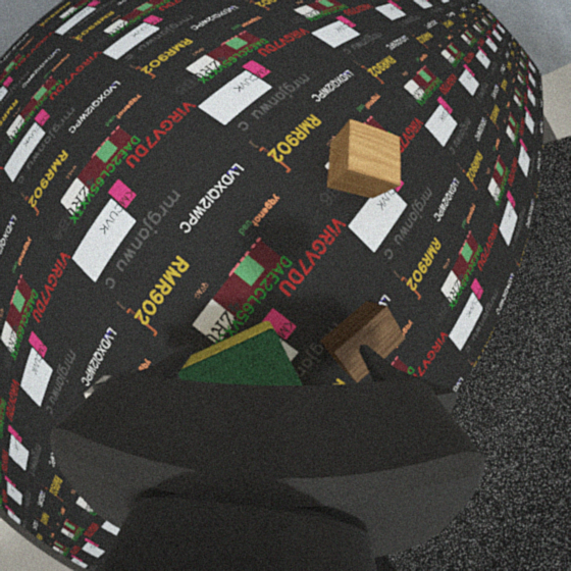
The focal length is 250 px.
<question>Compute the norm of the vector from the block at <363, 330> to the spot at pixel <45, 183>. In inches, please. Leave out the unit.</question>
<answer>12.1</answer>
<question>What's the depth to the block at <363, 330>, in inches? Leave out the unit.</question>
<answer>6.9</answer>
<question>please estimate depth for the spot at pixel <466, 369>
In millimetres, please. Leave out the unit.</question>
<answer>243</answer>
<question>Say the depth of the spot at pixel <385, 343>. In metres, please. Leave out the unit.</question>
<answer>0.179</answer>
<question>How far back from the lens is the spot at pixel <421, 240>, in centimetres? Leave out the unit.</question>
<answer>21.6</answer>
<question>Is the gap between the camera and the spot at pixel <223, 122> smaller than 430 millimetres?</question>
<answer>yes</answer>
